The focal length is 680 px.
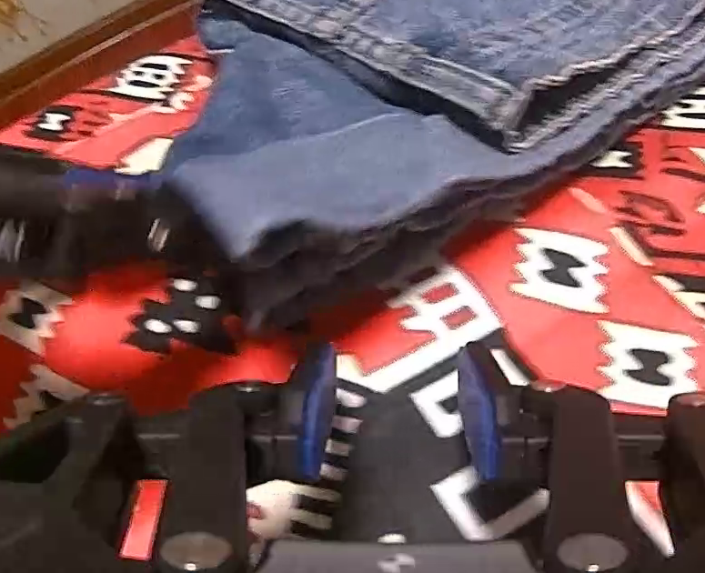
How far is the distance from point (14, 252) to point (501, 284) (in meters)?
0.147

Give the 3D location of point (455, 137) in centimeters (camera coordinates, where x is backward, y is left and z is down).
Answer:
(-21.1, -3.3, -4.7)

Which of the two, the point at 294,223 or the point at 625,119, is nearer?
the point at 294,223

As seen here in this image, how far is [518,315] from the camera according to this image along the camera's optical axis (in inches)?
8.20

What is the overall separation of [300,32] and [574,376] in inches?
6.87

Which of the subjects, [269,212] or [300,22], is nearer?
[269,212]

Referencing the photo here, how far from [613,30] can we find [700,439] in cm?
21.1

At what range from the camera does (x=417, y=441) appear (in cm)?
19.0

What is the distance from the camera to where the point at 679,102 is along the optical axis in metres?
0.255

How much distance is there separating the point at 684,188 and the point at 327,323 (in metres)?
0.137

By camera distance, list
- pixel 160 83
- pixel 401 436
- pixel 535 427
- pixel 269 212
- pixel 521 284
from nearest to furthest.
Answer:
pixel 535 427, pixel 269 212, pixel 401 436, pixel 521 284, pixel 160 83

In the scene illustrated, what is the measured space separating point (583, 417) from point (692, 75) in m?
0.216

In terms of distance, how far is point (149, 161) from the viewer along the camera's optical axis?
27.9cm

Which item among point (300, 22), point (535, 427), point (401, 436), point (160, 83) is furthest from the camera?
point (160, 83)

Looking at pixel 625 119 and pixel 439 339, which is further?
pixel 625 119

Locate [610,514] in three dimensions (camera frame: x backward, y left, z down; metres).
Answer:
(-0.065, -0.026, 0.025)

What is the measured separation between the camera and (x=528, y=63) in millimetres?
214

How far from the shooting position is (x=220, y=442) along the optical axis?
0.083m

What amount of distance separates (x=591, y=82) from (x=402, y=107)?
69 millimetres

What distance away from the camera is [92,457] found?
0.249ft

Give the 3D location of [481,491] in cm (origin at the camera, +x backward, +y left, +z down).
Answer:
(-17.8, -3.4, 5.7)

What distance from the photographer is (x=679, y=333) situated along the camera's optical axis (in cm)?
19.3

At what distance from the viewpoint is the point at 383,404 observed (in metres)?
0.199
